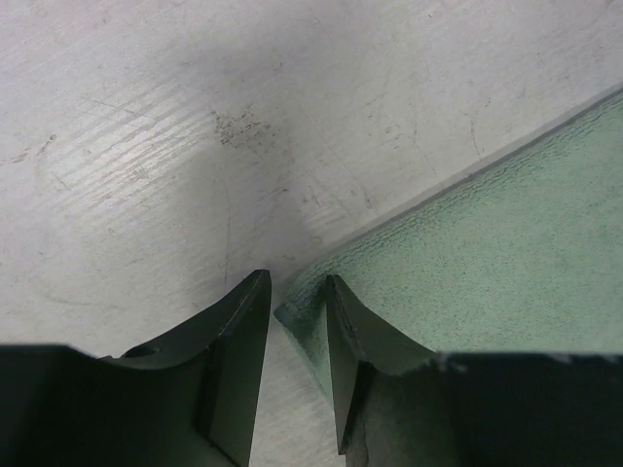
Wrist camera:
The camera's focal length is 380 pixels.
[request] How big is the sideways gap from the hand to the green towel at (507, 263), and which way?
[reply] 9.4 cm to the right
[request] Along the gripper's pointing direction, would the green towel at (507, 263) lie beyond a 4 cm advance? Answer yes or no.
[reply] No
